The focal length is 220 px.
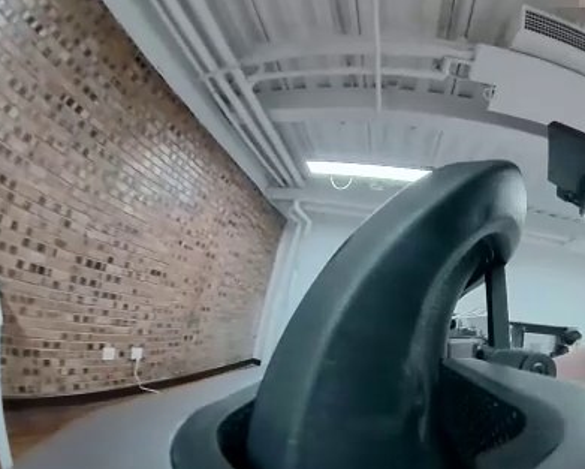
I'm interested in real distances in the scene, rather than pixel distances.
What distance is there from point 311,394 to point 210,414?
1.40 inches

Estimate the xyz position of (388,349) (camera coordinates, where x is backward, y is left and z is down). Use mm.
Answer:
(-60, -28, 36)

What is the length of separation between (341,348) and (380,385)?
0.02m

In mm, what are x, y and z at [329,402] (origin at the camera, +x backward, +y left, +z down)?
(-56, -9, 49)

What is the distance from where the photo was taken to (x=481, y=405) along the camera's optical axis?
0.05 meters

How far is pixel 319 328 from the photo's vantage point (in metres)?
0.06

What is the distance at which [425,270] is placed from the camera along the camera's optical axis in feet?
0.21

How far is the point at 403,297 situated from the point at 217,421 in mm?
70

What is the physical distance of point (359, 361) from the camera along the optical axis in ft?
0.19

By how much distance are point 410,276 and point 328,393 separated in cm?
4.4

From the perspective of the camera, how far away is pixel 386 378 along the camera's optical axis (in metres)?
0.06

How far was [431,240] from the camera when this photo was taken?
0.07 metres

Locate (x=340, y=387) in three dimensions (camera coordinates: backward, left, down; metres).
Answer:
(-0.057, -0.012, 0.045)

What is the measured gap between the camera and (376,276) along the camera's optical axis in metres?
0.06

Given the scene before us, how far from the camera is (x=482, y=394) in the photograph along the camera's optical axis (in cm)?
4.8

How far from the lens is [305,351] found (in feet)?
0.20
